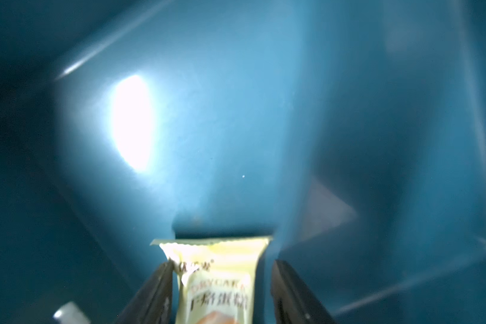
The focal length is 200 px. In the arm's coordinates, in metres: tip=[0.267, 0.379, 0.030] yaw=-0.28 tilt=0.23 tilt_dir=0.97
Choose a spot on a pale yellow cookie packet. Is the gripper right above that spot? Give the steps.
Pale yellow cookie packet: pixel (215, 263)
Where the gripper would land: (218, 275)
Error right in the image ~ -0.001 m
Error up in the image ~ 0.005 m
Image right, in the arm's axes = (cos(yaw), sin(yaw)) = (cos(-0.28), sin(-0.28)) = (0.961, -0.276)
Image up, in the arm's axes = (-sin(yaw), cos(yaw)) = (0.276, 0.961)
Move = error right * image right + error up * image up = -0.001 * (0.961, -0.276) + 0.005 * (0.276, 0.961) = (0.000, 0.005) m
New position = tip + move = (0.267, 0.379) + (0.000, 0.005) = (0.267, 0.384) m
Distance to move = sqrt(0.000**2 + 0.005**2) = 0.005 m
Lined up (within 0.02 m)? 0.005 < 0.02, so yes
